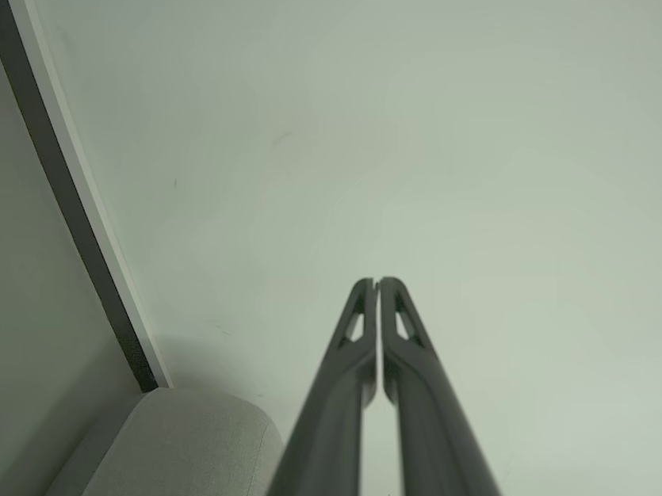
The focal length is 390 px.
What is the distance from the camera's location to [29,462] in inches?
22.94

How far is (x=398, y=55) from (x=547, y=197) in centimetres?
30.5

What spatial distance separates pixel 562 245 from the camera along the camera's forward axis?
0.598 metres

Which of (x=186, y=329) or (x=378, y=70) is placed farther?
(x=186, y=329)

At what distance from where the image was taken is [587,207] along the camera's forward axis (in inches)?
22.12

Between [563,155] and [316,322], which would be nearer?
[563,155]

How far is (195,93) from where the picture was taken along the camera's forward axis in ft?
1.790

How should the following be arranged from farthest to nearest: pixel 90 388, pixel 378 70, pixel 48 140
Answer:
pixel 90 388
pixel 48 140
pixel 378 70

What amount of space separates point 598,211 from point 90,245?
0.838m

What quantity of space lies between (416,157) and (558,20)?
24.1 centimetres

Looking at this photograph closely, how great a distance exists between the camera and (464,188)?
57.0 centimetres

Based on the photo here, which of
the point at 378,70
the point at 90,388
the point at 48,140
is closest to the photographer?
the point at 378,70

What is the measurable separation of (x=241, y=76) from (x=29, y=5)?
0.275 m

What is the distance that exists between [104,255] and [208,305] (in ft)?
0.628

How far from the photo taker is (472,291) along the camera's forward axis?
0.661 m

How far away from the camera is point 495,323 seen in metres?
0.691

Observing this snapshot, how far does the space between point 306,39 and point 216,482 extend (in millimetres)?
620

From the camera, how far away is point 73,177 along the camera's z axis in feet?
2.040

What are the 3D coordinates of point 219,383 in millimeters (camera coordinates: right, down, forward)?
(-241, 294, 844)

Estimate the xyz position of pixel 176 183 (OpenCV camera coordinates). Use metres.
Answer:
(-0.237, -0.099, 0.618)

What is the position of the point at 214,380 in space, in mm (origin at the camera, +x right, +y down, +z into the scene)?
(-250, 287, 842)

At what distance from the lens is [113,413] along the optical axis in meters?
0.669

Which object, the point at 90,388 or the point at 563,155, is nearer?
the point at 563,155
